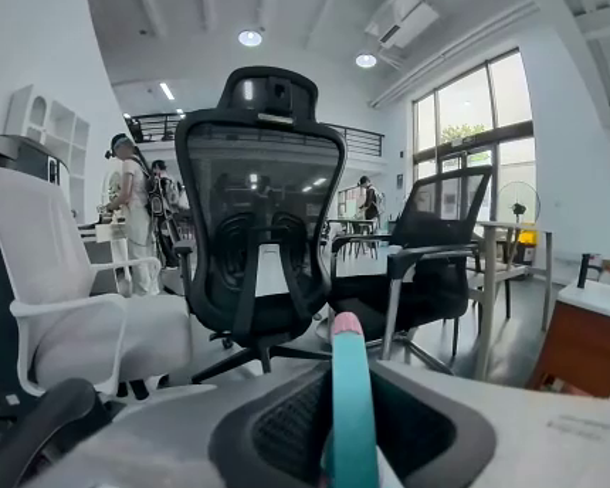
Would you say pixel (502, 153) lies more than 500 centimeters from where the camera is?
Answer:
no
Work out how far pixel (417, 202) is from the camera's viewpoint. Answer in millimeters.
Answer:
Roughly 944 millimeters from the viewpoint.
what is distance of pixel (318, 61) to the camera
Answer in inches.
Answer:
Close to 183.6 inches.
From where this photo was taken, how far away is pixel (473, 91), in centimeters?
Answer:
It's 300.8 centimeters away.
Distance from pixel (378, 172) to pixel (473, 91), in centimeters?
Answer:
approx 310.0 centimeters
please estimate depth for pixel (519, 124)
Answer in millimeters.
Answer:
I'd say 2244 millimeters.
